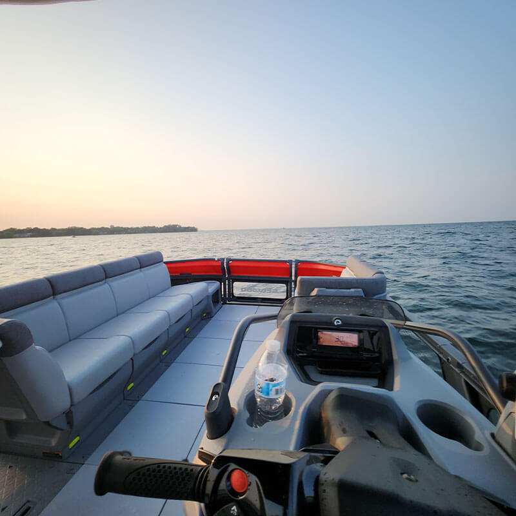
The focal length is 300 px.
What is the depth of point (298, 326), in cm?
90.5
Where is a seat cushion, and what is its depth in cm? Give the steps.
Position in the image: (133, 328)
Opposite edges: (80, 336), (168, 324)
Span in pixels = √((168 - 80)² + (336 - 324)²) = 89 px
True span ≈ 48.2 cm
Depth = focal length · true span / span in pixels = 300 · 48.2 / 89 = 162.5 cm
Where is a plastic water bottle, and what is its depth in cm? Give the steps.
Position in the image: (271, 382)
Opposite edges: (269, 420), (273, 340)
Span in pixels = √((273 - 269)² + (420 - 340)²) = 80 px
True span ≈ 18.8 cm
Depth = focal length · true span / span in pixels = 300 · 18.8 / 80 = 70.5 cm
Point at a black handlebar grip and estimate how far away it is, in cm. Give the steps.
Position in the image: (149, 477)
Opposite edges: (97, 472), (204, 482)
Span in pixels = √((204 - 97)² + (482 - 472)²) = 107 px
True span ≈ 14.1 cm
Depth = focal length · true span / span in pixels = 300 · 14.1 / 107 = 39.5 cm
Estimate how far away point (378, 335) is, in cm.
85.6
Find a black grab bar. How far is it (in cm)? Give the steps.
Position in the image: (221, 388)
Opposite edges: (208, 437), (251, 316)
Span in pixels = √((251 - 208)² + (437 - 316)²) = 128 px
True span ≈ 26.8 cm
Depth = focal length · true span / span in pixels = 300 · 26.8 / 128 = 62.8 cm
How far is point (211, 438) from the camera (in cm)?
60.4
